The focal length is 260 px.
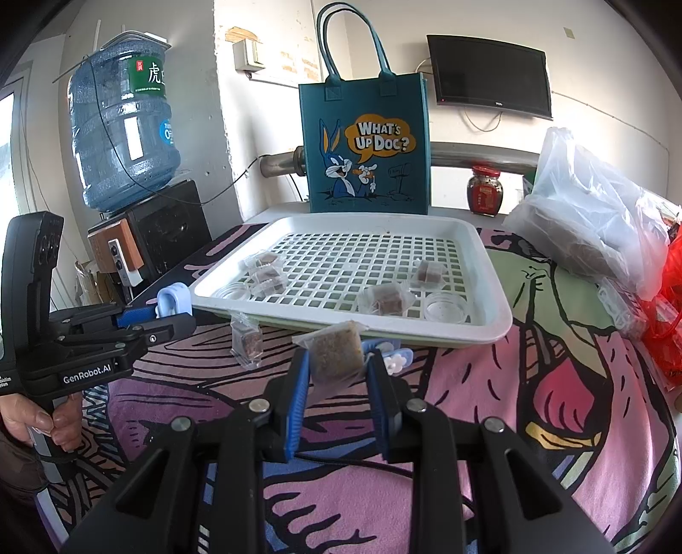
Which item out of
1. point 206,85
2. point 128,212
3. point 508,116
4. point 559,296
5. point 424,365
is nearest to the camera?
point 424,365

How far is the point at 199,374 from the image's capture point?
0.659 feet

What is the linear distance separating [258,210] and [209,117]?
11.08 inches

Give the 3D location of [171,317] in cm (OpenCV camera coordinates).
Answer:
(-12.0, 2.1, 16.1)

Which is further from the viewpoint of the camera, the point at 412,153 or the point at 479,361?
the point at 412,153

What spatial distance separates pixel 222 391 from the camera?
185 millimetres

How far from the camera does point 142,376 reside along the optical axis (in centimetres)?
19.6

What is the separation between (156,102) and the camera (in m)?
0.340

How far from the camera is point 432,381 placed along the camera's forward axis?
0.580ft

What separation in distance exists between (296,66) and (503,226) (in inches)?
33.43

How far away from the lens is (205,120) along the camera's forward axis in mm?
468

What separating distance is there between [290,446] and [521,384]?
0.583ft

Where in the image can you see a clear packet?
[336,351]

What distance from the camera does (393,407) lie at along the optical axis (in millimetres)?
78

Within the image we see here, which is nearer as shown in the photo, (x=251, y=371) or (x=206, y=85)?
(x=251, y=371)

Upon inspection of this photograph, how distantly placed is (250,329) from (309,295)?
0.266ft

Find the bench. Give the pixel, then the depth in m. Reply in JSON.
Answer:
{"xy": [490, 383], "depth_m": 0.163}

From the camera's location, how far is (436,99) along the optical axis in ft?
3.641

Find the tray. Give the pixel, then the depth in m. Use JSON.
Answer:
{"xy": [490, 328], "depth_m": 0.166}

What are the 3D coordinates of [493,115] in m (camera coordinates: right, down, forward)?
(0.909, -1.007, 1.079)
